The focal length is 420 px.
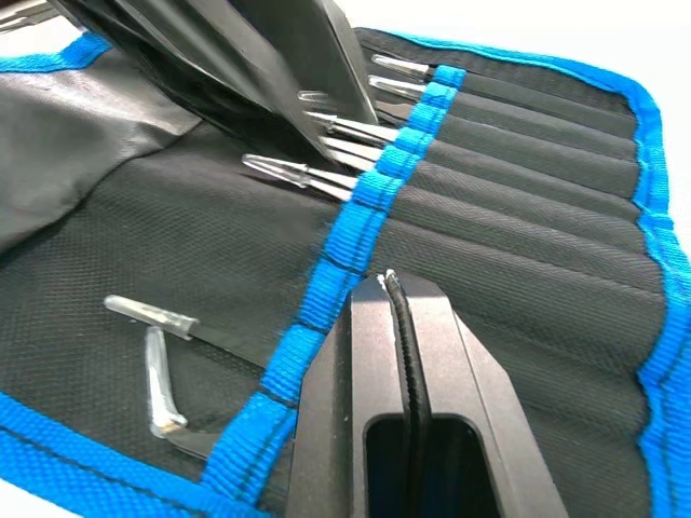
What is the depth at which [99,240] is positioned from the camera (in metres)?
0.114

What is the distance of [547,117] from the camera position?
0.523ft

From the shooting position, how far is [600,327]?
0.313 ft

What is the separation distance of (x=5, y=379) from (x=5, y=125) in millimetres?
74

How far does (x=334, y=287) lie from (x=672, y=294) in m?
0.083

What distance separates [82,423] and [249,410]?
1.33 inches

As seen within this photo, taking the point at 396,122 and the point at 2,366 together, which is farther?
the point at 396,122

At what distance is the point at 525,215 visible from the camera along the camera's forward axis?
0.401 ft

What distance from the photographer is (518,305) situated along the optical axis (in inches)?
3.96

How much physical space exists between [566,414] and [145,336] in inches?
3.72

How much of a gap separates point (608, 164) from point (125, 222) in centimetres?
15.4

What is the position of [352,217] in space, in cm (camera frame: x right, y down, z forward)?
(0.2, -1.1, 11.6)

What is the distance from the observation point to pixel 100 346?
9.6 centimetres

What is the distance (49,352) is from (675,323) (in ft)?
0.469

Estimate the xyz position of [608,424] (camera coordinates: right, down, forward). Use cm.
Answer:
(5.5, 3.5, 8.7)

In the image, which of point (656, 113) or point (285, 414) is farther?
point (656, 113)

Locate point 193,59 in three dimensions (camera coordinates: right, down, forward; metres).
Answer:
(-0.039, -0.051, 0.107)

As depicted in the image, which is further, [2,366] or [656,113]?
[656,113]

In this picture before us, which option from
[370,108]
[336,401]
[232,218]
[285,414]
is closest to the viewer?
[336,401]

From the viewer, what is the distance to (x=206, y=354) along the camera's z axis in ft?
0.311

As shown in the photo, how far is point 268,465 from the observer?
0.259 feet

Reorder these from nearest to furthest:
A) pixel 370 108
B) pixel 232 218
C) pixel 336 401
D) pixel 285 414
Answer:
pixel 336 401, pixel 285 414, pixel 232 218, pixel 370 108

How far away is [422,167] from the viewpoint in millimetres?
132
